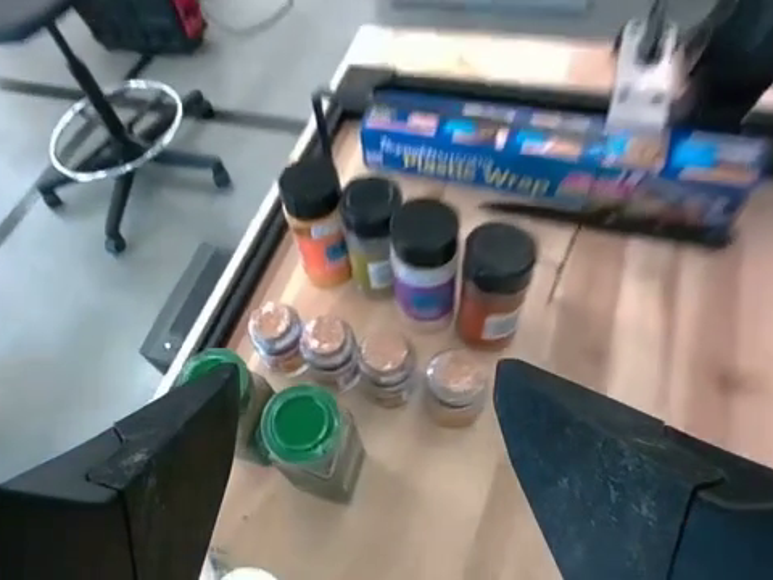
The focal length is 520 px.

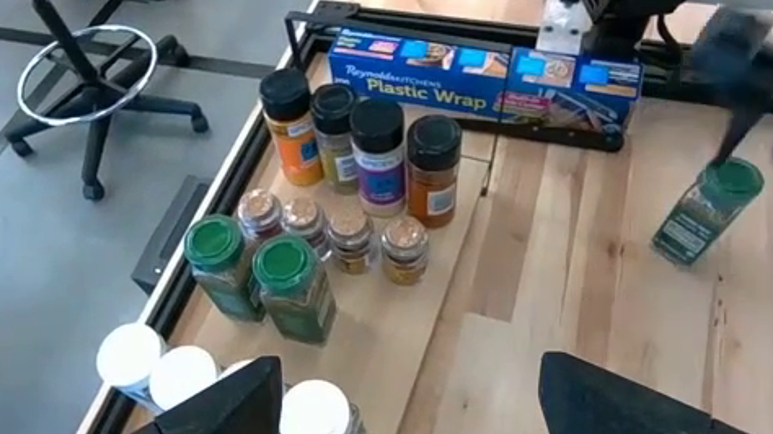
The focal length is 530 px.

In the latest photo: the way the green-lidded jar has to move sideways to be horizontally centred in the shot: right.
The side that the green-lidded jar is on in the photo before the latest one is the left.
